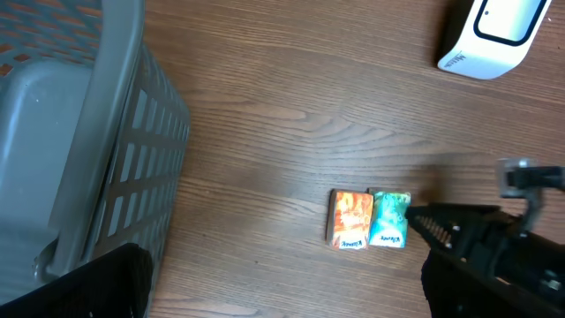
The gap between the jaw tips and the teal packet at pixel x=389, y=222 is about 318 millimetres.
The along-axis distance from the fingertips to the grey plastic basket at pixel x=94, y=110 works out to 41 millimetres.
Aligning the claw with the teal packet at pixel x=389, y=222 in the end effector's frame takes 140 millimetres right and 167 millimetres down.
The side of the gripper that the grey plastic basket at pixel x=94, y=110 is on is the left.
